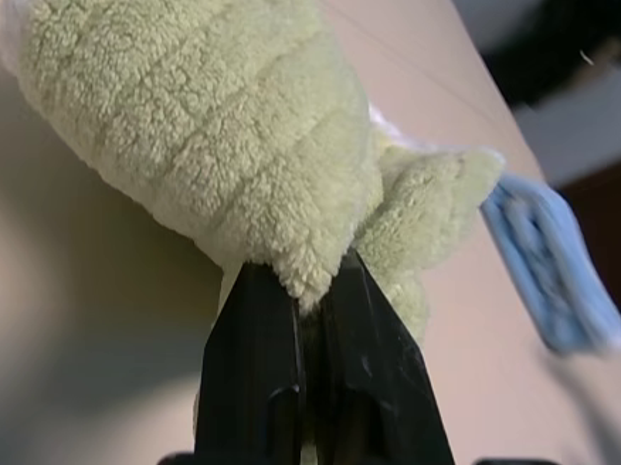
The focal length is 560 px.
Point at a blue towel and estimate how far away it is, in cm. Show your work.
Pixel: (532, 224)
Edge pixels: (508, 174), (592, 351)
Apparent size = sqrt((592 - 508)^2 + (351 - 174)^2) = 196 px
Real size ≈ 15.9 cm
Depth = focal length * real size / apparent size = 560 * 15.9 / 196 = 45.4 cm
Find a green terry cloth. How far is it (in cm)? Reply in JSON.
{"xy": [166, 37], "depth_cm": 9.8}
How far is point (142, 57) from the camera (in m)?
0.10
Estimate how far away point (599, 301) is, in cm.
44.5
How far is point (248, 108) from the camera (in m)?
0.10
